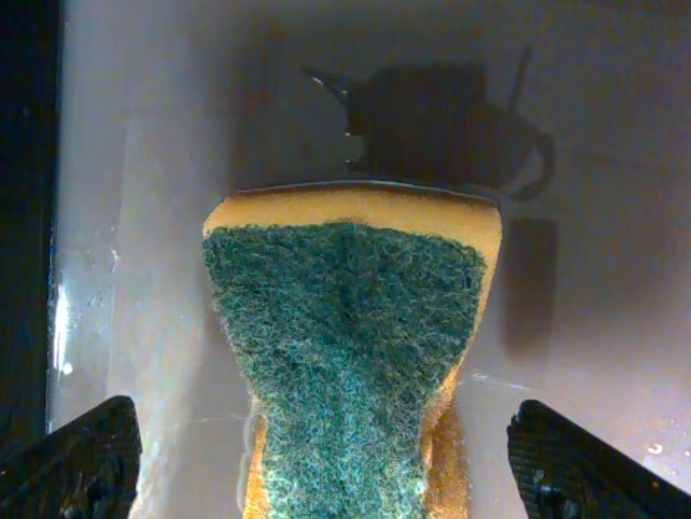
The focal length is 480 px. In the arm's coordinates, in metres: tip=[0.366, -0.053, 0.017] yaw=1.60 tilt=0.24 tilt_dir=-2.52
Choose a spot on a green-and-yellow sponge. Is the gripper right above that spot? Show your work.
Green-and-yellow sponge: pixel (344, 357)
Where the gripper would land: (320, 423)
Gap right in the image: about 0.005 m
Gap up in the image: about 0.017 m
Image right, in the arm's axes = (cos(yaw), sin(yaw)) = (cos(1.60), sin(1.60)) = (-0.029, 1.000)
Image up, in the arm's axes = (-sin(yaw), cos(yaw)) = (-1.000, -0.029)
Move = gap right * image right + gap up * image up = 0.005 * (-0.029, 1.000) + 0.017 * (-1.000, -0.029) = (-0.017, 0.005) m
Target = tip + move = (0.366, -0.053) + (-0.017, 0.005) = (0.349, -0.048) m
Length of the move = sqrt((-0.017)^2 + 0.005^2) = 0.018 m
Lined up (within 0.02 m)? 0.018 < 0.02, so yes
